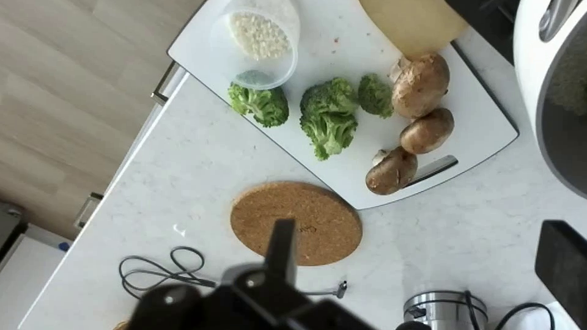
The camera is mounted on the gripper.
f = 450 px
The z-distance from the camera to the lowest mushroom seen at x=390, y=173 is 44.6 centimeters.
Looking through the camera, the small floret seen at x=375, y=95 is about 40.5 centimeters away.
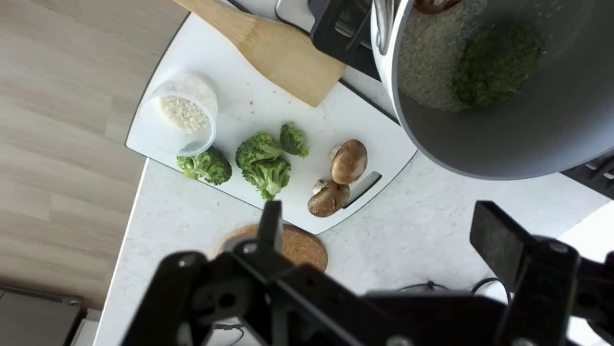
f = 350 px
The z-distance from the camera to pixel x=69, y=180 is 165.3 centimeters.
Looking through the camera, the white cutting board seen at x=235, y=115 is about 39.1 centimeters away.
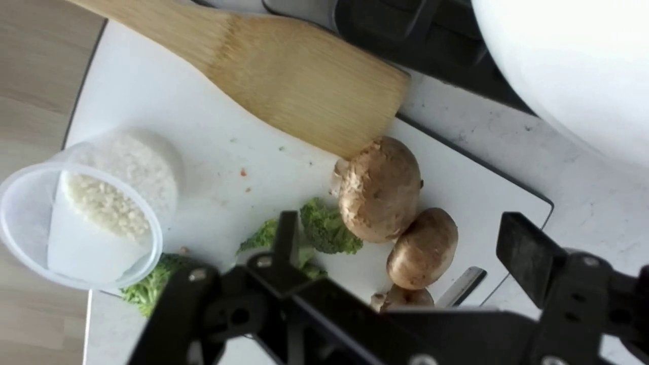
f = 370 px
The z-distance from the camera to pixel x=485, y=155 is 24.4 centimeters.
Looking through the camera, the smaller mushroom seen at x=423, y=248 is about 21.4 centimeters away.
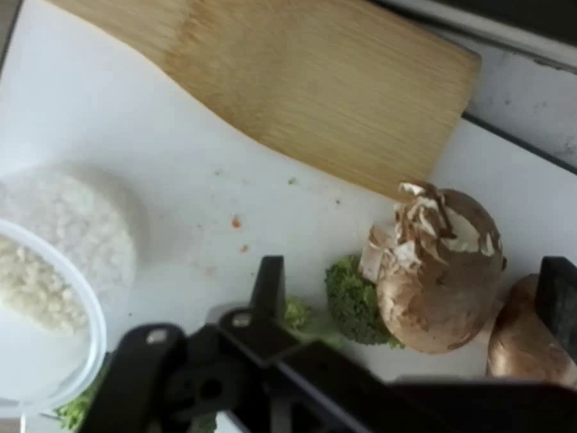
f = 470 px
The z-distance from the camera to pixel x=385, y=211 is 18.6 centimeters.
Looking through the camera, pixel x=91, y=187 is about 16.6 centimeters away.
